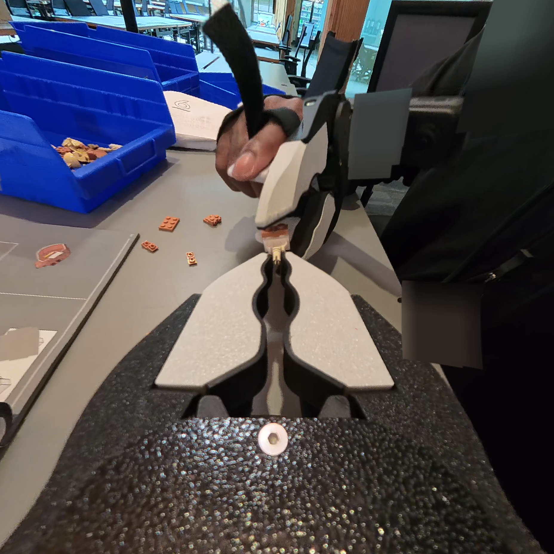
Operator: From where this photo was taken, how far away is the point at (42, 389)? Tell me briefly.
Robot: Seen from the camera, the point at (42, 389) lies at a depth of 15.8 centimetres.
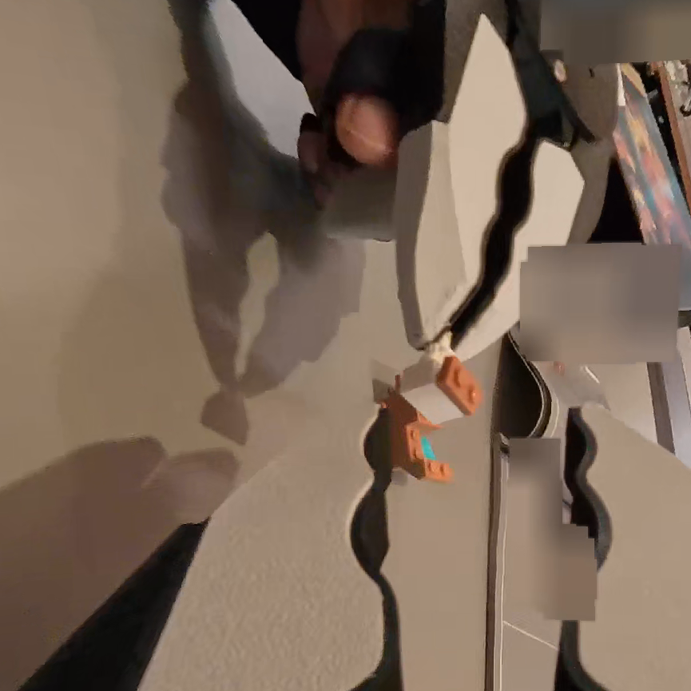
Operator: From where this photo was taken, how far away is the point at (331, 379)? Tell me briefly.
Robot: Seen from the camera, the point at (331, 379) lies at a depth of 26.8 centimetres.
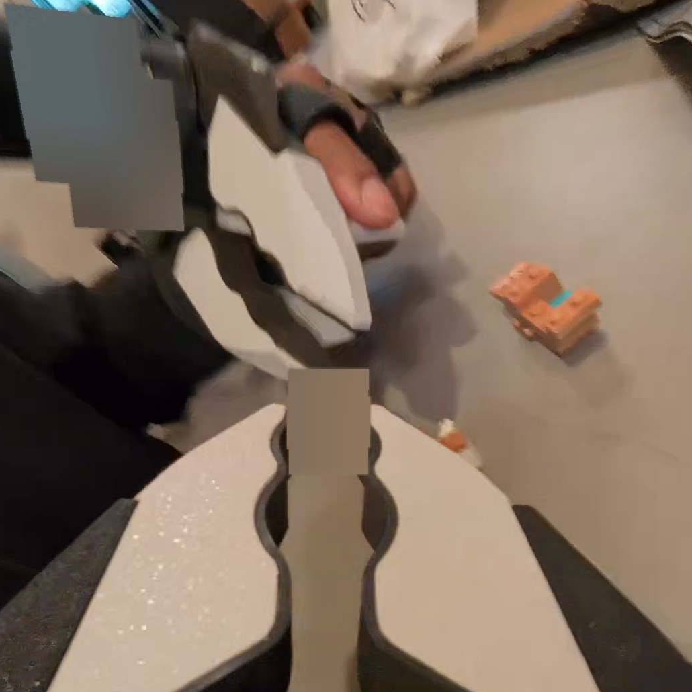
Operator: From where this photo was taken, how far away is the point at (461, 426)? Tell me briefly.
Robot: Seen from the camera, the point at (461, 426) lies at a depth of 20.4 centimetres.
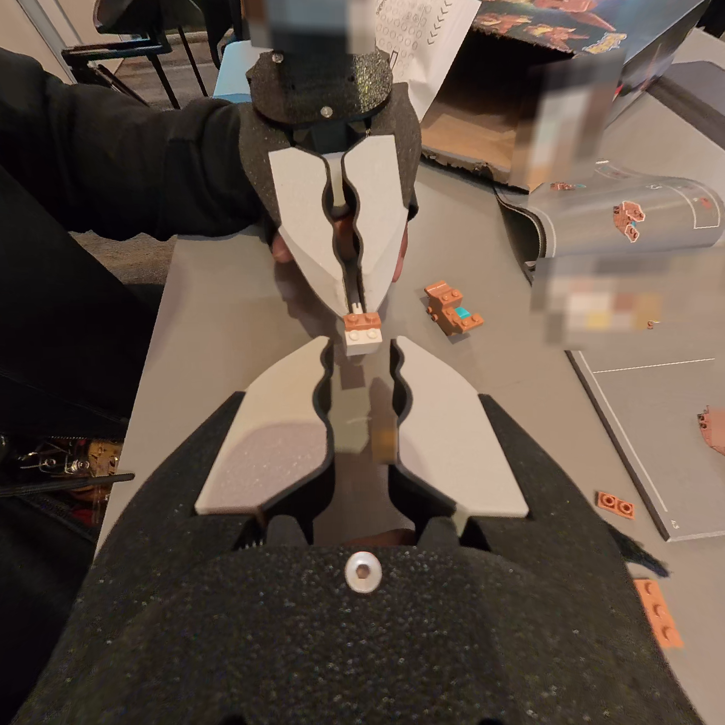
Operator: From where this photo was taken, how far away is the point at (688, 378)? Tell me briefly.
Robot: Seen from the camera, the point at (688, 378) lies at a depth of 19.5 centimetres.
